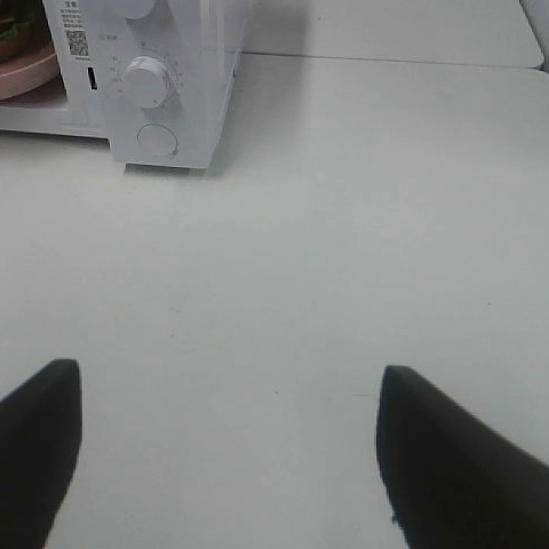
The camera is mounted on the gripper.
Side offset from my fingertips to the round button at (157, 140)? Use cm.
For the round button at (157, 140): 5.8 cm to the left.
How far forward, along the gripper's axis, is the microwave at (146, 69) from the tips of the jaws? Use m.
0.347 m in the pointing direction.
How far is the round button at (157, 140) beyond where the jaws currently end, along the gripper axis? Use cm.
Roughly 39.1 cm.
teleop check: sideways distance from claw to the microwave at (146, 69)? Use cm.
Should be 5.8 cm to the left.
